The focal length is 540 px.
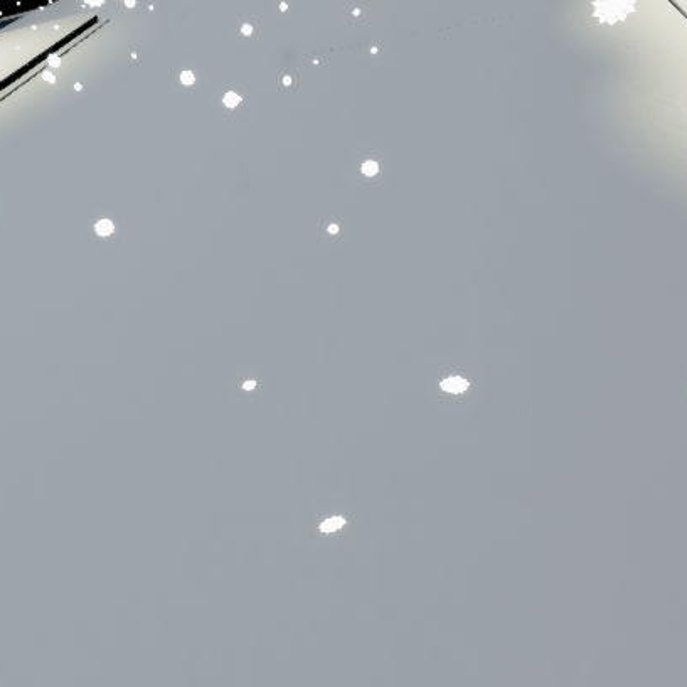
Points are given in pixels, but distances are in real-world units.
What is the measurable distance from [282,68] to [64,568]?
9.83 metres

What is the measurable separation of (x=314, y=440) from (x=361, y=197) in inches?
136

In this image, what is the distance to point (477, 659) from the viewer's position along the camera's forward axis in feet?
9.80

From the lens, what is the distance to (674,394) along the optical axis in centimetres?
397

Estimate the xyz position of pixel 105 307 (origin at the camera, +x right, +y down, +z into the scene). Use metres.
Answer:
(-2.70, -0.41, 5.77)

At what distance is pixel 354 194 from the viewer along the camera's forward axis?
656 centimetres

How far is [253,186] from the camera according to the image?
719 centimetres

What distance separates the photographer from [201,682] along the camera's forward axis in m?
3.02

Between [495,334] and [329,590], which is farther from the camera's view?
[495,334]

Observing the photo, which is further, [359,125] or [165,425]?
[359,125]

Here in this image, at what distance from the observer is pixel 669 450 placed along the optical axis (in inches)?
145

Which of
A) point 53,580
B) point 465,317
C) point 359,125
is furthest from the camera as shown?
point 359,125

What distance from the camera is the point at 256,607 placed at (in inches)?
129

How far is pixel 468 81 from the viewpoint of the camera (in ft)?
27.3

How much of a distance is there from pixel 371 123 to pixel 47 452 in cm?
617

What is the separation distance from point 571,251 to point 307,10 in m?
11.3

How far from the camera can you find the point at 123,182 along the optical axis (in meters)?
8.05

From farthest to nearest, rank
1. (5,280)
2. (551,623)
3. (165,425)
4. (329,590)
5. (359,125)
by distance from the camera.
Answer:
(359,125), (5,280), (165,425), (329,590), (551,623)

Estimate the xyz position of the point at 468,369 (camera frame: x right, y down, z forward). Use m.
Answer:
(0.95, 0.20, 4.38)

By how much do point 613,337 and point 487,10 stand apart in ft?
28.5

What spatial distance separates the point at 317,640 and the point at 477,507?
128 centimetres

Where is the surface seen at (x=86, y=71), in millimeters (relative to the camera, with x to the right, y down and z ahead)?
(-6821, -7211, 13407)
